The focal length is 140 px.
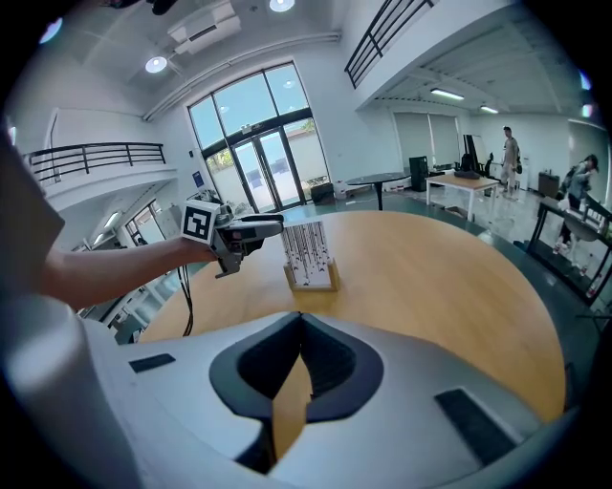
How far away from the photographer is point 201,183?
338.5 centimetres

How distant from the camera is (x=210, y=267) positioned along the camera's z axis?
509mm

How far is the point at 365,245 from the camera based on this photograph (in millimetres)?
342

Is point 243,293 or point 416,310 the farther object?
point 243,293

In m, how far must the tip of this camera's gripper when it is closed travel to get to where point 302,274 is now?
0.16

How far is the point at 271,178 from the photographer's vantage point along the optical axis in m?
3.70

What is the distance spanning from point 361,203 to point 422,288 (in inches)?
120.22

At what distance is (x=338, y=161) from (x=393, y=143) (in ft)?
5.66

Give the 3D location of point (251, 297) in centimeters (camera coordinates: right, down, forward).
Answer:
(-11.7, 11.5, 30.3)

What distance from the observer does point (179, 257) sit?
21.7 centimetres

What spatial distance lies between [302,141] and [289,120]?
25.93 inches

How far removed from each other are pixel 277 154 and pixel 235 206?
5.855ft

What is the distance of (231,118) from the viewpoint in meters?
2.85

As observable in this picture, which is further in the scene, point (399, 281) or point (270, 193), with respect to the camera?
point (270, 193)

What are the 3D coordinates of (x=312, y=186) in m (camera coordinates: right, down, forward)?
(0.253, -1.672, 3.861)

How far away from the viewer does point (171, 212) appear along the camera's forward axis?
133.43 inches

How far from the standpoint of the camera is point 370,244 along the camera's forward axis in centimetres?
34.0

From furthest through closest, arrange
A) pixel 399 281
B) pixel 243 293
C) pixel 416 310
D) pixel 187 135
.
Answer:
pixel 187 135 > pixel 243 293 > pixel 399 281 > pixel 416 310

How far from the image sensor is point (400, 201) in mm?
2608

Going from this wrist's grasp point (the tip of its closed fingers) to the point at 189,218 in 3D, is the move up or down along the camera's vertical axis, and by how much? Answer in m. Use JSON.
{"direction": "up", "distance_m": 0.101}

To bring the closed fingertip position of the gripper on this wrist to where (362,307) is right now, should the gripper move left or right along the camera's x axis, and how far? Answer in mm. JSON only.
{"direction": "right", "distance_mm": 101}

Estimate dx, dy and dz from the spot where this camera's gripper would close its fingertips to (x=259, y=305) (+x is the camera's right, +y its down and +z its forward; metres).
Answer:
(-0.082, 0.068, 0.170)

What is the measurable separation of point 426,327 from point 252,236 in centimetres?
31.9

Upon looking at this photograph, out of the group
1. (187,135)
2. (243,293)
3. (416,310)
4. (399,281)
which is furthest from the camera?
(187,135)

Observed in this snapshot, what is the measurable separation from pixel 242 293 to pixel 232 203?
3617 mm

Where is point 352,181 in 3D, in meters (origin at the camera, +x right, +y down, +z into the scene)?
(0.557, -0.729, 1.506)

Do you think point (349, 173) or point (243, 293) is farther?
point (349, 173)
